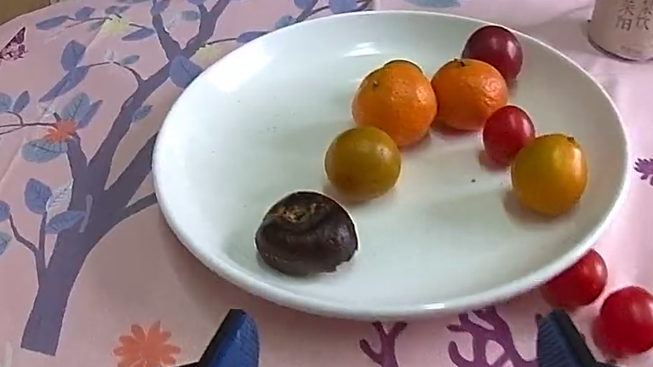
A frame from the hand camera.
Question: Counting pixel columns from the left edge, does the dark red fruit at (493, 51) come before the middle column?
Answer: No.

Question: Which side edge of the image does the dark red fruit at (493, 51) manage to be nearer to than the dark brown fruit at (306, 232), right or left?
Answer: Right.

